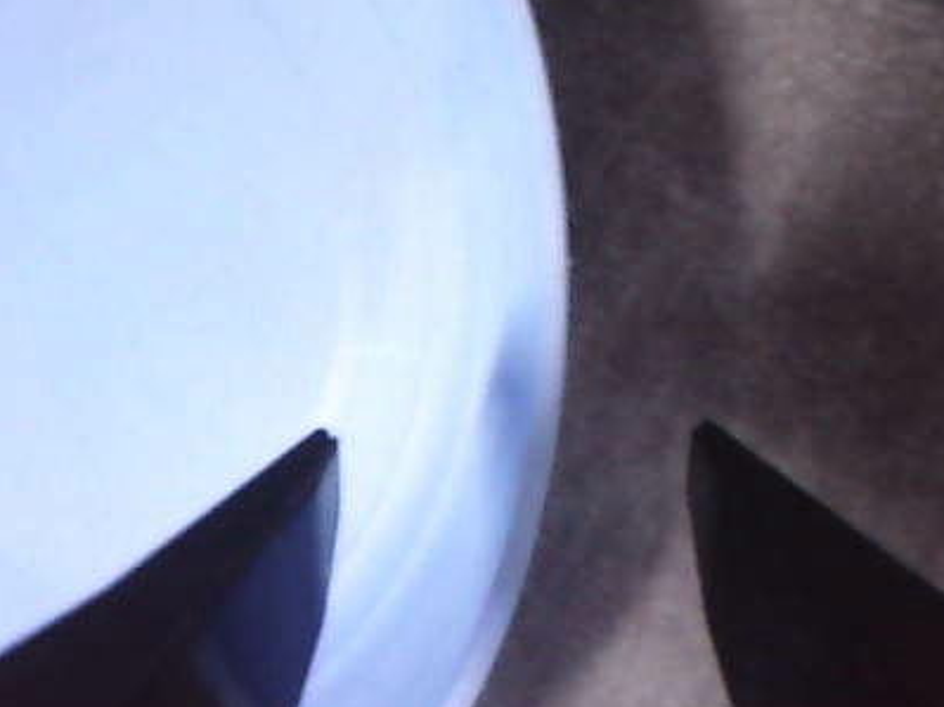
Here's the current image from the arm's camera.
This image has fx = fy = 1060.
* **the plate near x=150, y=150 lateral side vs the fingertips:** left
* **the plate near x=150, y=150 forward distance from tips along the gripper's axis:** 5.7 cm
